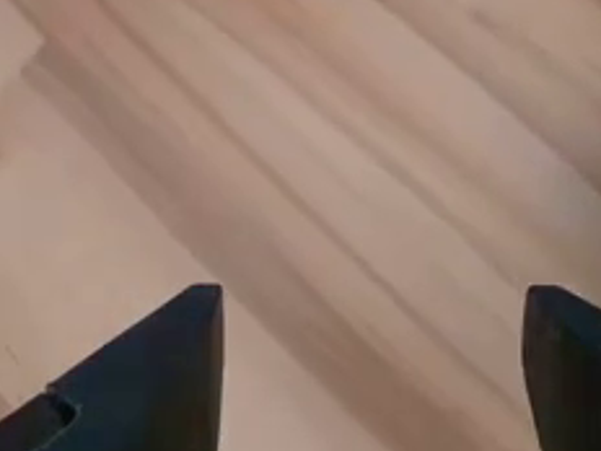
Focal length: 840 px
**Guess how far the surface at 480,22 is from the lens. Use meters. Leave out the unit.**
0.380

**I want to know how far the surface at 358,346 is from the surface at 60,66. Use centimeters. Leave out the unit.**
19.4

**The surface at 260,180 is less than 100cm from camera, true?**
yep

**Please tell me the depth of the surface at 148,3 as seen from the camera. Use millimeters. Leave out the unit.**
402

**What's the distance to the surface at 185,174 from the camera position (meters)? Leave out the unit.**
0.389

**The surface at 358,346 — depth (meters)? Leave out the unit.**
0.369

